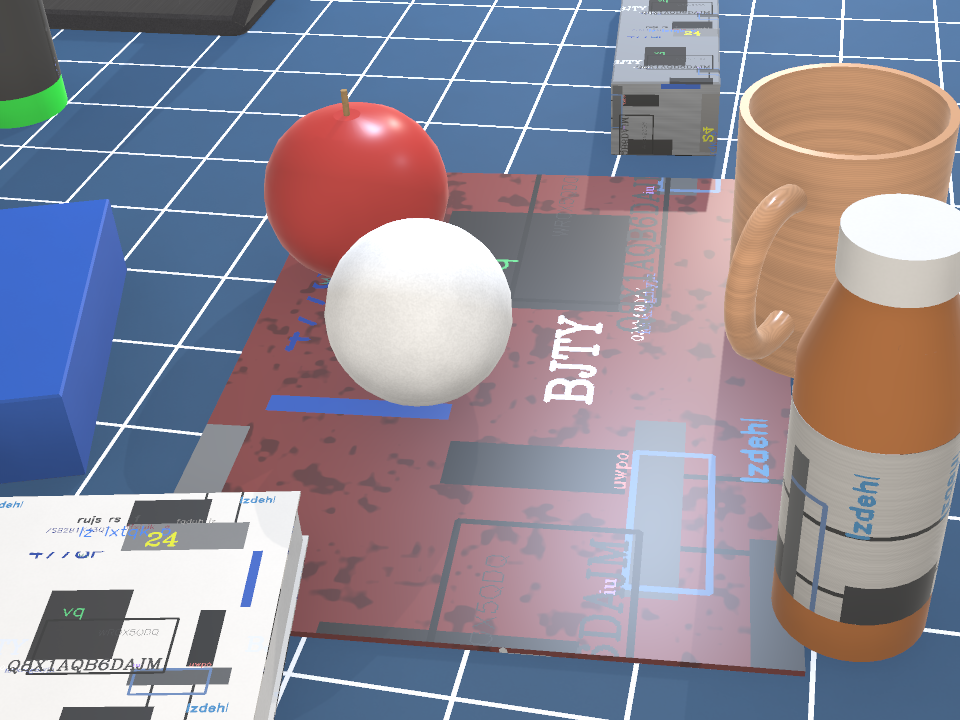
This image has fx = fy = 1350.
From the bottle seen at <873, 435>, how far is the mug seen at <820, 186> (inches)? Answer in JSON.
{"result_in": 5.0}
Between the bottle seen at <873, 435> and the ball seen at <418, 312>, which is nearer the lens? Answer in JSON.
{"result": "bottle"}
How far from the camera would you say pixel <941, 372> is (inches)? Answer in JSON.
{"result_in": 12.6}
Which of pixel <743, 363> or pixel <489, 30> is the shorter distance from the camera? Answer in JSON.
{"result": "pixel <743, 363>"}
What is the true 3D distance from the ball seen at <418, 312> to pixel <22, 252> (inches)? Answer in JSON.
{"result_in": 6.9}
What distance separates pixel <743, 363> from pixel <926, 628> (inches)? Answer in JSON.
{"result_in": 5.1}
